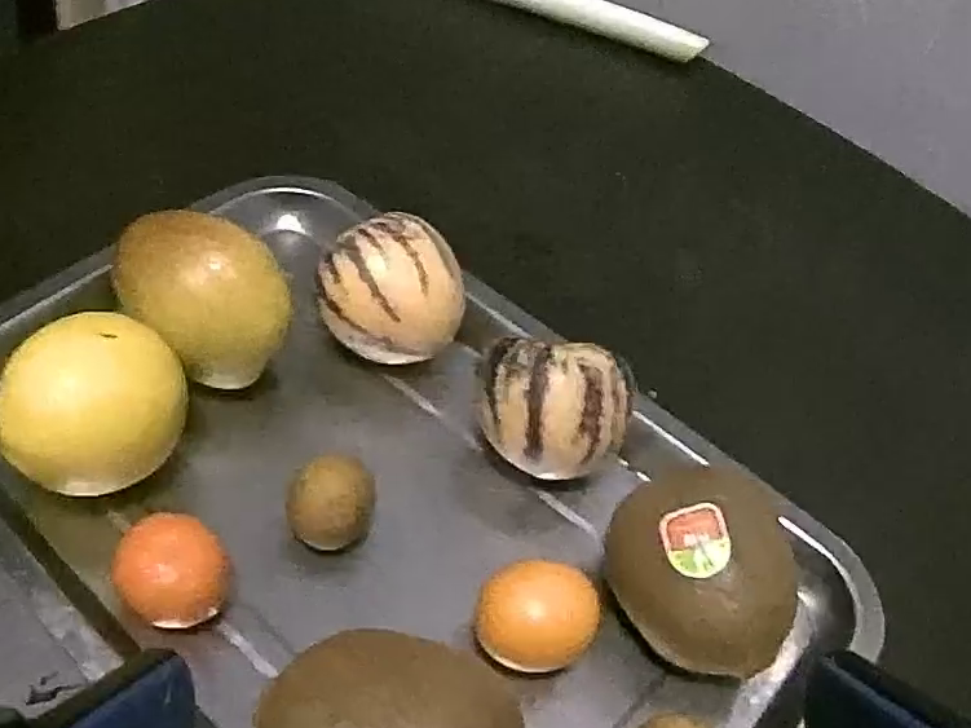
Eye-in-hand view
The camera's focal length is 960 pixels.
Q: Say the yellow citrus is blown leftward. Does it drift toward the middle or the edge of the image?
A: the edge
Q: If a crop box centered on the small brown fruit located at x=331, y=503 were slid until it was centered on the yellow citrus, would it slide right or left?
A: left
